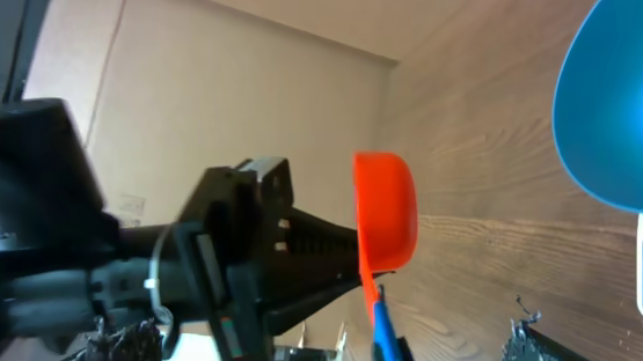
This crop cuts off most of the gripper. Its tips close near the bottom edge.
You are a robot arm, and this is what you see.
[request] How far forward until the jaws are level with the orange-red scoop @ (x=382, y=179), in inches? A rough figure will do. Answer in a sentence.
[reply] The approach depth from the fingertips to the orange-red scoop @ (x=382, y=179) is about 4 inches.
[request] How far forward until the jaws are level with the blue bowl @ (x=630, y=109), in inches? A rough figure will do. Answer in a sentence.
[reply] The approach depth from the fingertips to the blue bowl @ (x=630, y=109) is about 8 inches.
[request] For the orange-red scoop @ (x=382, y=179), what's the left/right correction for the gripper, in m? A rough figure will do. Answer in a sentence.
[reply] The sideways correction needed to align the end effector with the orange-red scoop @ (x=382, y=179) is 0.02 metres to the right.
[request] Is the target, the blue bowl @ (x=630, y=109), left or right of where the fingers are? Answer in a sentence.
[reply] In the photo, the blue bowl @ (x=630, y=109) is found to the right of the gripper.
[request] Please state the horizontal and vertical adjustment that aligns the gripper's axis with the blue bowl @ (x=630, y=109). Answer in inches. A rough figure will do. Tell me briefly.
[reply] It's 8 inches to the right and 1 inch up.
